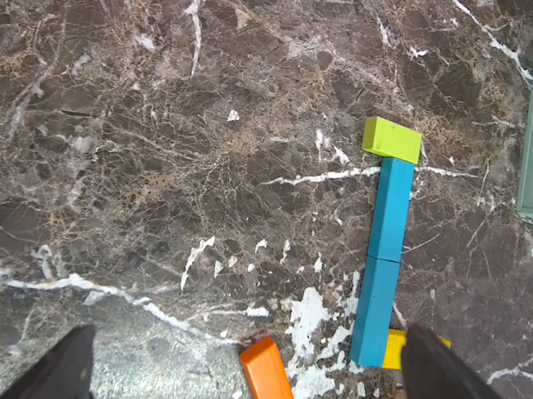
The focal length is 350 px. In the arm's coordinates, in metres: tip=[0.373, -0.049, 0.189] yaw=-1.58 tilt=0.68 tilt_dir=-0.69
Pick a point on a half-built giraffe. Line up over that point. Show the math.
Half-built giraffe: at (389, 216)
Spot straight below the gripper: (137, 235)
Error right in the picture ≈ 0.226 m
Error up in the picture ≈ 0.002 m
Picture right, in the arm's axes = (cos(yaw), sin(yaw)) = (cos(-1.58), sin(-1.58)) = (-0.009, -1.000)
Picture up, in the arm's axes = (-sin(yaw), cos(yaw)) = (1.000, -0.009)
Move = error right × picture right + error up × picture up = 0.226 × (-0.009, -1.000) + 0.002 × (1.000, -0.009) = (0.000, -0.226) m
Target = tip + move = (0.373, -0.049) + (0.000, -0.226) = (0.373, -0.275) m
Length of the move = √(0.000² + (-0.226)²) = 0.226 m
Lined up before moving (within 0.02 m)? 0.226 ≥ 0.02, so no
